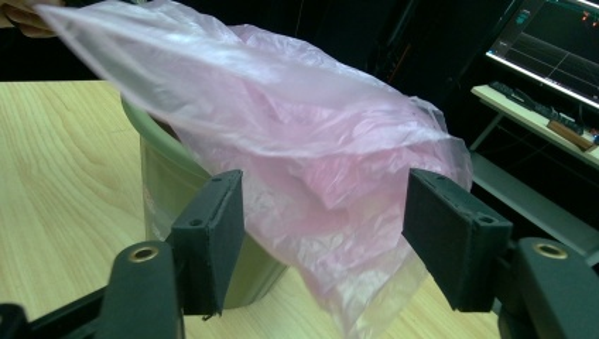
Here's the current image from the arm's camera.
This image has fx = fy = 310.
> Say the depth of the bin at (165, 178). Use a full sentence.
Relative to the camera, the bin at (165, 178) sits at a depth of 20.6 cm.
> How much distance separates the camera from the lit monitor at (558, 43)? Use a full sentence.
From the viewpoint of this photo, the lit monitor at (558, 43) is 138.4 cm away.
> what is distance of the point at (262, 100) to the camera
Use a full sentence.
The point at (262, 100) appears at a camera distance of 15.5 cm.
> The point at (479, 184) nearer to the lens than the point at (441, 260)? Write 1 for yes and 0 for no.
0
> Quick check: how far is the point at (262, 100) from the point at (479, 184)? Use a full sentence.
The point at (479, 184) lies at a distance from the point at (262, 100) of about 192.8 cm.
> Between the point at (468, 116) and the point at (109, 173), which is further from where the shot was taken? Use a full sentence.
Between the point at (109, 173) and the point at (468, 116), the one lying at greater depth is the point at (468, 116).
